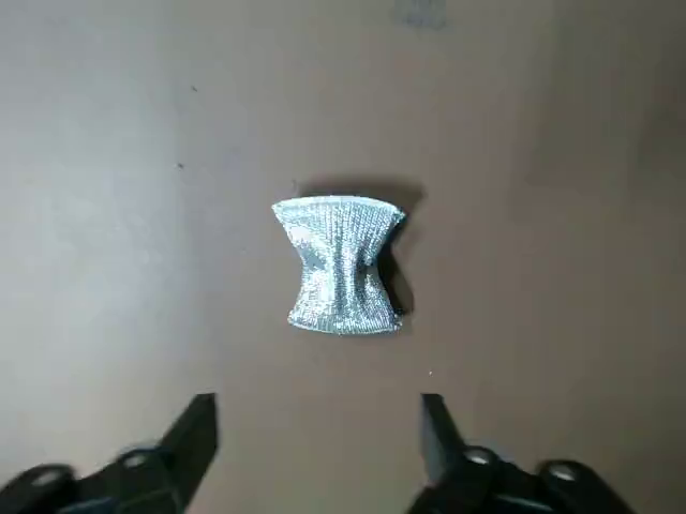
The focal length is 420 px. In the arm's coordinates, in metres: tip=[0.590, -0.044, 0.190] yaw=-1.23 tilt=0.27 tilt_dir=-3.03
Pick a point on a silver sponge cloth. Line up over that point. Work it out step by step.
Silver sponge cloth: at (340, 265)
Spot straight below the gripper: (347, 249)
Error right in the image ≈ -0.006 m
Error up in the image ≈ -0.013 m
Image right, in the arm's axes = (cos(yaw), sin(yaw)) = (cos(-1.23), sin(-1.23)) = (0.334, -0.942)
Image up, in the arm's axes = (-sin(yaw), cos(yaw)) = (0.942, 0.334)
Move = error right × image right + error up × image up = -0.006 × (0.334, -0.942) + (-0.013) × (0.942, 0.334) = (-0.014, 0.001) m
Goal = tip + move = (0.590, -0.044) + (-0.014, 0.001) = (0.576, -0.043) m
Length of the move = √((-0.014)² + 0.001²) = 0.014 m
Lined up before moving (within 0.02 m)? 0.014 < 0.02, so yes
